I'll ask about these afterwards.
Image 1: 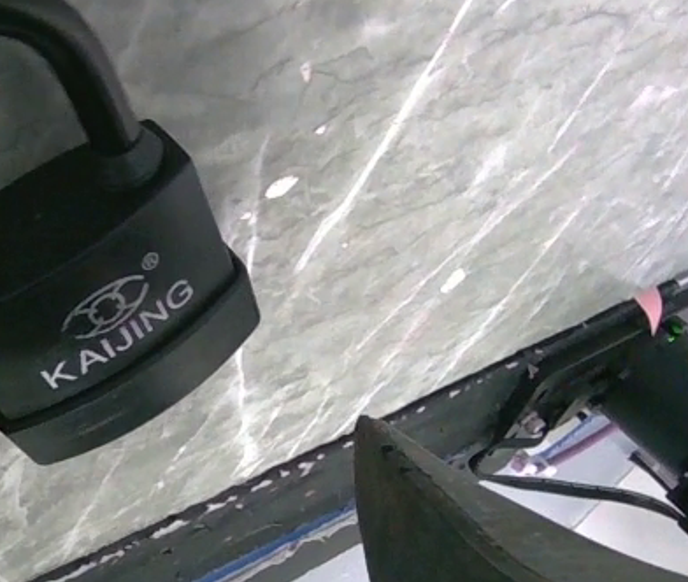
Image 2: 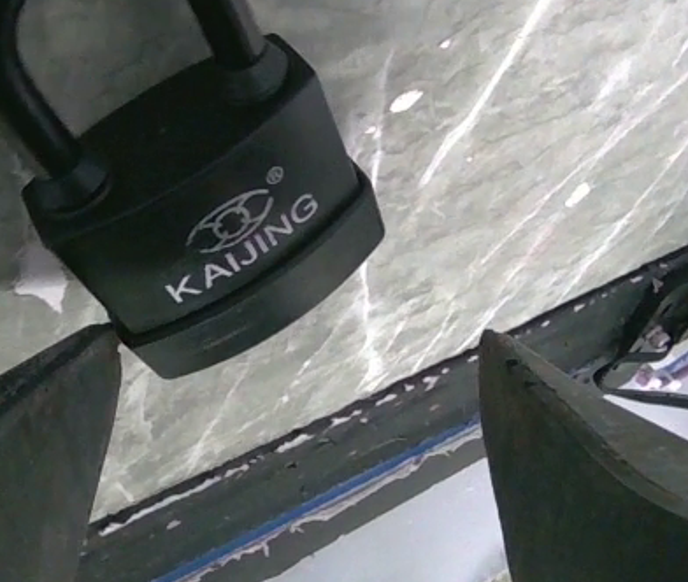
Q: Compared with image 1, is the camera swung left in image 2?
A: yes
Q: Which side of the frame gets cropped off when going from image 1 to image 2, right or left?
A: right
